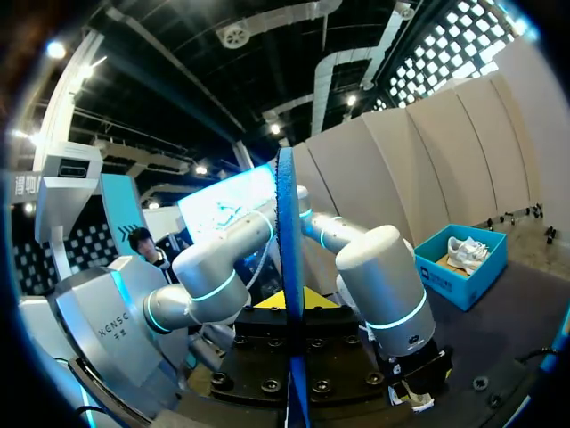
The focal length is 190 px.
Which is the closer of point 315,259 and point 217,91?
point 315,259

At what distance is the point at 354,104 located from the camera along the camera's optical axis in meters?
5.029

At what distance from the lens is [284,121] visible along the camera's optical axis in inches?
219.00

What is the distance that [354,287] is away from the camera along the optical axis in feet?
0.684

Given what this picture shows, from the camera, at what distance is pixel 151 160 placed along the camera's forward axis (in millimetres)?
3921

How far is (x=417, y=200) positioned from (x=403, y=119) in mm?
979

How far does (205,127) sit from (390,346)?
18.001ft

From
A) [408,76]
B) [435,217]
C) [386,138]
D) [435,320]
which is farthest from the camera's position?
[408,76]

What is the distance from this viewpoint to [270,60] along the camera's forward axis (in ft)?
10.041

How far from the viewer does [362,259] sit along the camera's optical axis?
0.655 feet

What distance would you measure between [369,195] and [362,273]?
1.789 meters

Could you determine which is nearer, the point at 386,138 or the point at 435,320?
the point at 435,320

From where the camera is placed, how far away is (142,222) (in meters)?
1.956

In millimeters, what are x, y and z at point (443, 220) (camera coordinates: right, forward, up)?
(1845, 1863, -16)

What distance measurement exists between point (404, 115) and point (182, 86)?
4208 mm

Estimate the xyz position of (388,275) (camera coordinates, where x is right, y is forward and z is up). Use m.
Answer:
(0.103, 0.188, -0.064)

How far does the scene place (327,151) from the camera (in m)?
1.864

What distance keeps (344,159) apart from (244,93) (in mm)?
3759

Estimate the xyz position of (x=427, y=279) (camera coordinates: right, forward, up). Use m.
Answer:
(0.541, 0.620, -0.252)

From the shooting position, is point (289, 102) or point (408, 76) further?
point (289, 102)

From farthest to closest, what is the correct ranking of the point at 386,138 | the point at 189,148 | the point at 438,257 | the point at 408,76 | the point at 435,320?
the point at 189,148 > the point at 408,76 > the point at 386,138 > the point at 438,257 > the point at 435,320

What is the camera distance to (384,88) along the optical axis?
4.368 metres

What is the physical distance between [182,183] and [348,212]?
533.2 centimetres
